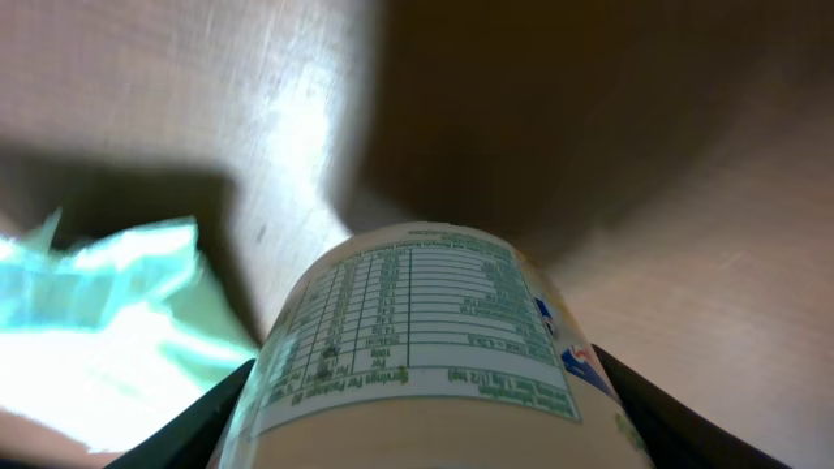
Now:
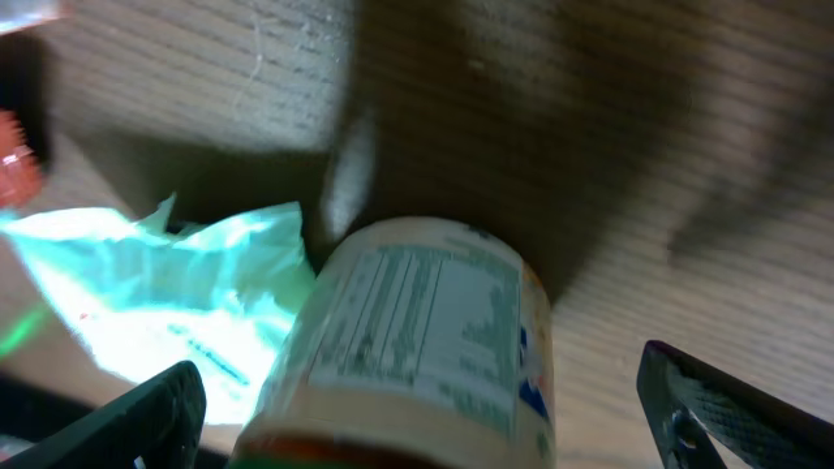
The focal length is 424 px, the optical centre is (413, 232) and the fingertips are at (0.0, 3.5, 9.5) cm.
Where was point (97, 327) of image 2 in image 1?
out of view
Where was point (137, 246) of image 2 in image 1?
[15, 272]
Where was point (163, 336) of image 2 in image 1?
[51, 355]
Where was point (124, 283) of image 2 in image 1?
[3, 305]
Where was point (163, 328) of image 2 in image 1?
[51, 348]
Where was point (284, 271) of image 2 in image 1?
[184, 284]
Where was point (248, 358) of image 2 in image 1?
[152, 377]
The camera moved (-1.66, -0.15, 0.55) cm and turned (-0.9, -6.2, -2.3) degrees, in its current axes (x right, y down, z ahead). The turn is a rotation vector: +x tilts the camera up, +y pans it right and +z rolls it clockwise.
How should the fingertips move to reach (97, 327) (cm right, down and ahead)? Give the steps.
Match in image 1: out of view, so can't triangulate
Depth by eye ≈ 12.5 cm
Right of the camera = (x - centre x) × depth / focal length = (97 - 413) × 12.5 / 424 = -9.3 cm
Down from the camera = (y - centre y) × depth / focal length = (327 - 232) × 12.5 / 424 = 2.8 cm
Offset = (right, down, depth) - fingertips = (-9.3, 2.8, 12.5) - (0.0, 3.5, 9.5) = (-9.3, -0.7, 3.0) cm
Would the fingertips close on that exact spot? no
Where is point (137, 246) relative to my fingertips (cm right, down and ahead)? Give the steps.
Match in image 1: (15, 272)
Lens distortion: small
Without the rotation = (15, 272) rotated by (0.9, 6.2, 2.3) degrees = (93, 248)
Disparity in x = 93 - 137 = -44 px
Pixels from centre = 93 - 413 = -320 px
Depth = (focal length × move right - pixels from centre × move ahead) / disparity = (424 × (-1.66) - (-320) × 0.55) / (-44) = (-703.84 - (-176)) / (-44) = -527.84 / (-44) = 12.0 cm
Right of the camera = (x - centre x) × depth / focal length = (137 - 413) × 12.0 / 424 = -7.8 cm
Down from the camera = (y - centre y) × depth / focal length = (246 - 232) × 12.0 / 424 = 0.4 cm
Offset = (right, down, depth) - fingertips = (-7.8, 0.4, 12.0) - (0.0, 3.5, 9.5) = (-7.8, -3.1, 2.5) cm
Would the fingertips close on that exact spot? no
